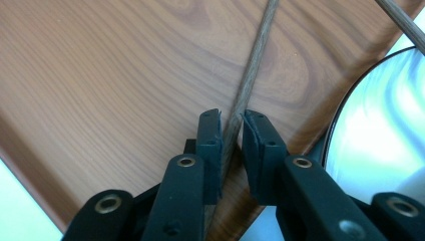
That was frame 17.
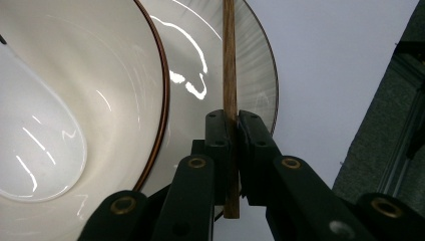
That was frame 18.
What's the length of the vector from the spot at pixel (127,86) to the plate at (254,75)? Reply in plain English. 7.2 cm or so.
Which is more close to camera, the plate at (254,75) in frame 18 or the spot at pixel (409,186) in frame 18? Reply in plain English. Pretty sure it's the plate at (254,75) in frame 18.
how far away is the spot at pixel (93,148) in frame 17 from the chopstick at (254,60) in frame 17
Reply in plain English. It comes to 10.1 cm.
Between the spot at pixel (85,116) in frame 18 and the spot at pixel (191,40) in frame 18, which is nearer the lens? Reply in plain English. Closer: the spot at pixel (85,116) in frame 18
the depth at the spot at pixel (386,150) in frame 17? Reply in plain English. It's about 11.8 cm away.
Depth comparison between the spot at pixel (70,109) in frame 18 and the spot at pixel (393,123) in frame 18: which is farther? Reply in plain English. The farther one is the spot at pixel (393,123) in frame 18.
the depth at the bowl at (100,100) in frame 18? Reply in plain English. Somewhere near 11.6 cm.
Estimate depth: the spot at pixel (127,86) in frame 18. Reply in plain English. 11.7 cm or so.
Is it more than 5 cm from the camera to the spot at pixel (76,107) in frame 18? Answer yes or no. Yes
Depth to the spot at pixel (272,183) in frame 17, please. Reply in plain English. I'd say 7.6 cm.
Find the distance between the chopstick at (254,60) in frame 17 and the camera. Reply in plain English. Depth: 13.1 cm.
